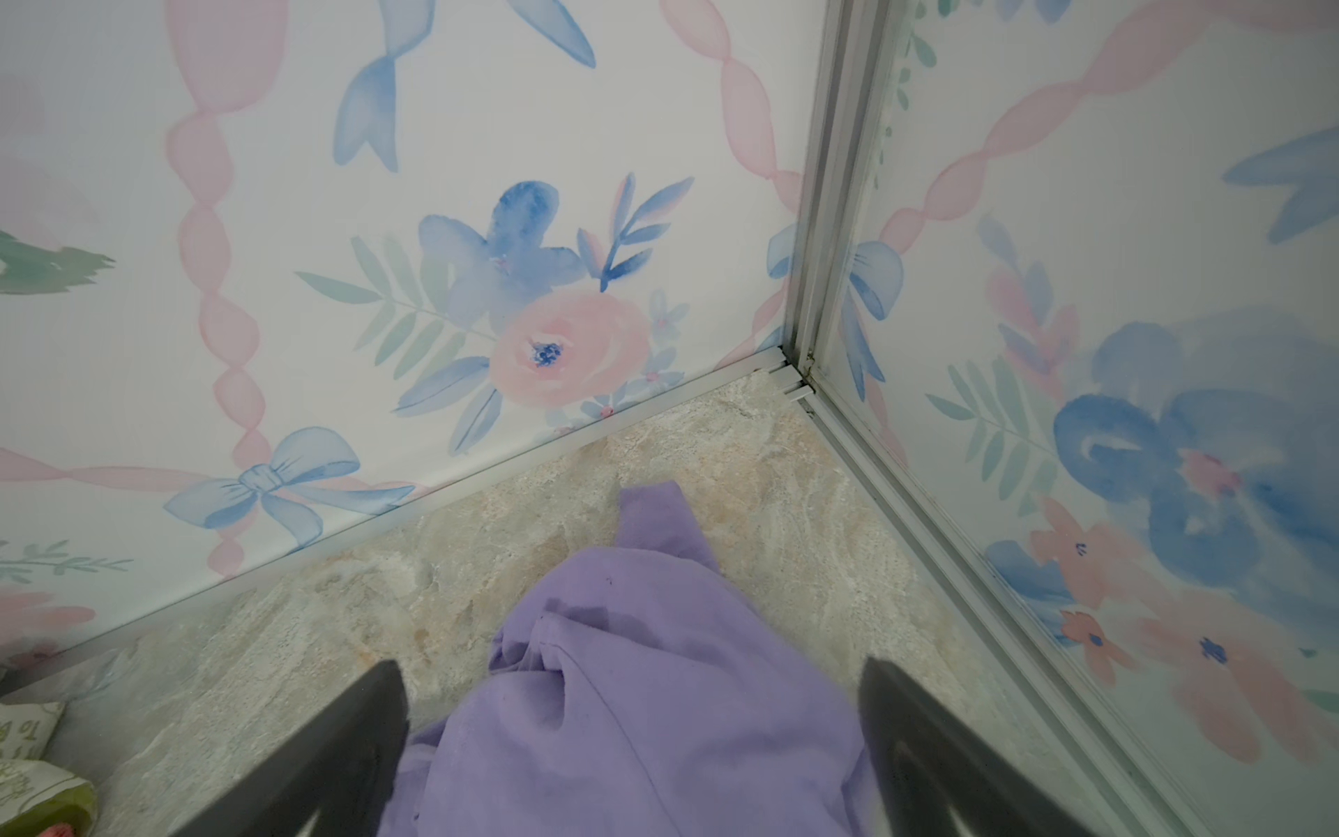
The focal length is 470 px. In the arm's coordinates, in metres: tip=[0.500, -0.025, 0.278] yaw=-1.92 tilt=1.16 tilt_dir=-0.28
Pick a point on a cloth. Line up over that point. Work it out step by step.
Cloth: pixel (648, 719)
Going straight down, the gripper lands at: (680, 762)
Gap right in the image ≈ -0.013 m
Gap up in the image ≈ 0.015 m
Image right, in the arm's axes = (cos(yaw), sin(yaw)) = (cos(-1.92), sin(-1.92)) = (-0.342, -0.940)
Image up, in the arm's axes = (-sin(yaw), cos(yaw)) = (0.940, -0.342)
Move = gap right × image right + gap up × image up = -0.013 × (-0.342, -0.940) + 0.015 × (0.940, -0.342) = (0.019, 0.007) m
Goal = tip + move = (0.500, -0.025) + (0.019, 0.007) = (0.519, -0.018) m
Distance to move = √(0.019² + 0.007²) = 0.02025 m
Lined up to begin with (within 0.02 m)? 0.02025 ≥ 0.02, so no
